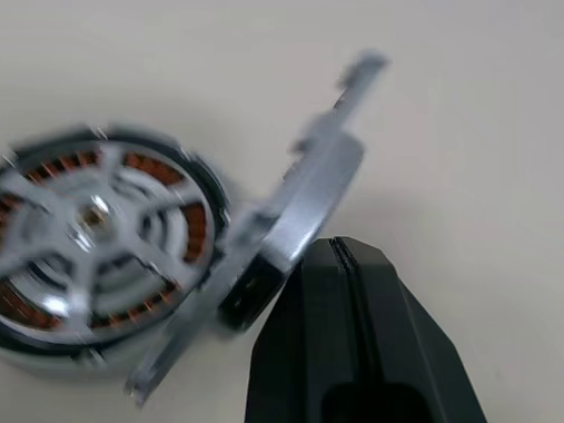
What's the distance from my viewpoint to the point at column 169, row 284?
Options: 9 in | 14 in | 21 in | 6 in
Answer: 6 in
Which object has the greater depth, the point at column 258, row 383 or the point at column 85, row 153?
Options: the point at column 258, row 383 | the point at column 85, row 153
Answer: the point at column 85, row 153
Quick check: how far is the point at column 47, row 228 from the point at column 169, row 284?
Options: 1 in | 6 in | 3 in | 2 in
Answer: 2 in
